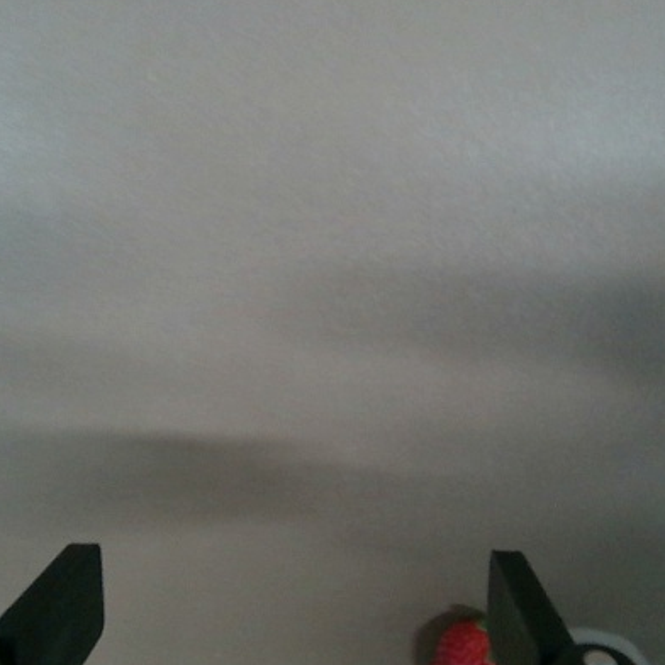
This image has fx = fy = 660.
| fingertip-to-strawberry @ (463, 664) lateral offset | Right: 5.6 centimeters |
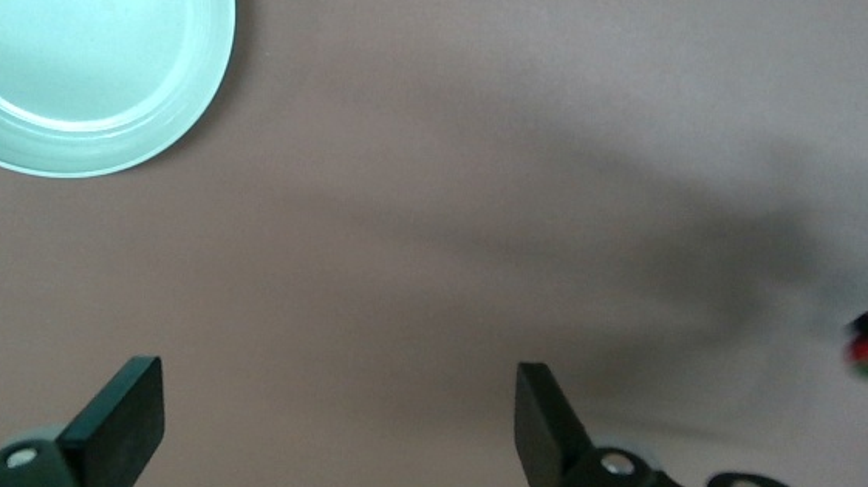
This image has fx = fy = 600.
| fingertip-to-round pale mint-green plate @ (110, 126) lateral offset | Left: 15.1 centimeters |
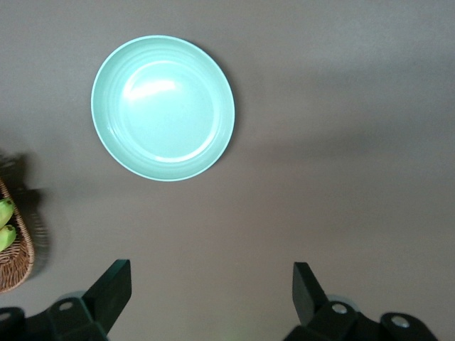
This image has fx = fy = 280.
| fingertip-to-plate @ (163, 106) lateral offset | Left: 8.6 centimeters |
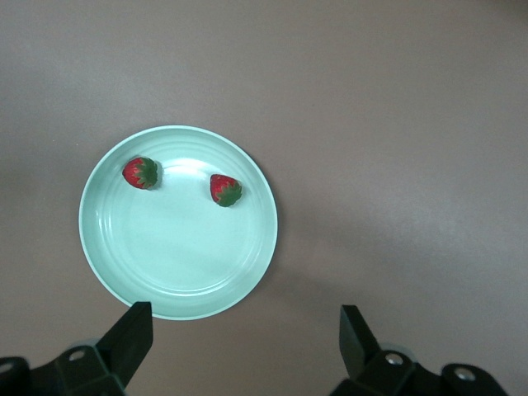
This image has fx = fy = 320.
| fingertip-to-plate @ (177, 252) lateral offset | Left: 8.6 centimeters |
